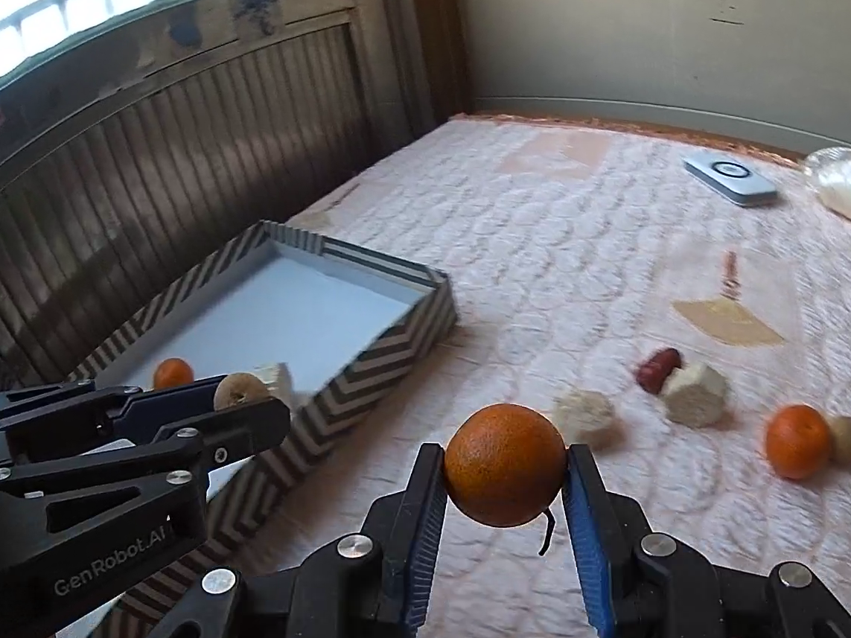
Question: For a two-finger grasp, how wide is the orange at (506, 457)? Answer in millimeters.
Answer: 29

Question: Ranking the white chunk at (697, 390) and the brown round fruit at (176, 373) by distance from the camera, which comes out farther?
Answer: brown round fruit

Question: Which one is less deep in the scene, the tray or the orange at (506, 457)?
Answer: orange

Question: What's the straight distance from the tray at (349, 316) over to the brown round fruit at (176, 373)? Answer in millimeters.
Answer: 127

